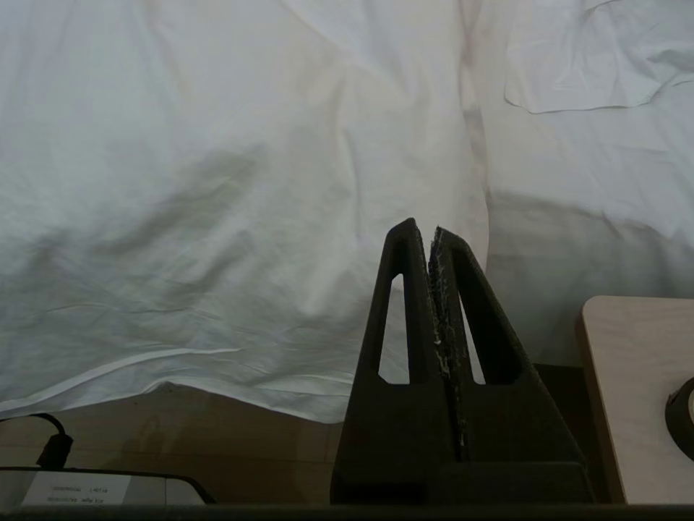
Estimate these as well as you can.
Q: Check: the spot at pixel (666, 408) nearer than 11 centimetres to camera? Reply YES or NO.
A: NO.
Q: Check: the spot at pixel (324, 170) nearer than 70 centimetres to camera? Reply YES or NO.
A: YES.
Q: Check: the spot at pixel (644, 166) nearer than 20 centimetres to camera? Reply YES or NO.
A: NO.
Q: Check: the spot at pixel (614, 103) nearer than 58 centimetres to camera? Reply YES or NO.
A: YES.
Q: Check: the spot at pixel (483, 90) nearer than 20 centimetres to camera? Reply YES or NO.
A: NO.
